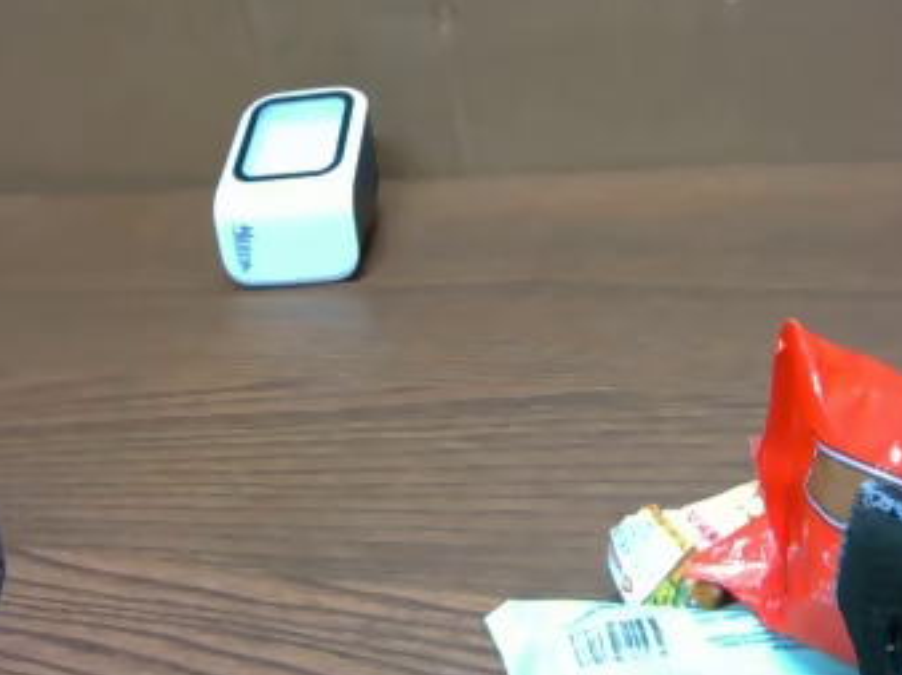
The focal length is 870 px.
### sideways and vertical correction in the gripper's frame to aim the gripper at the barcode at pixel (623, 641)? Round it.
5 centimeters right, 12 centimeters down.

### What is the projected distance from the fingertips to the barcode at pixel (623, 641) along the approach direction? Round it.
8 centimeters.

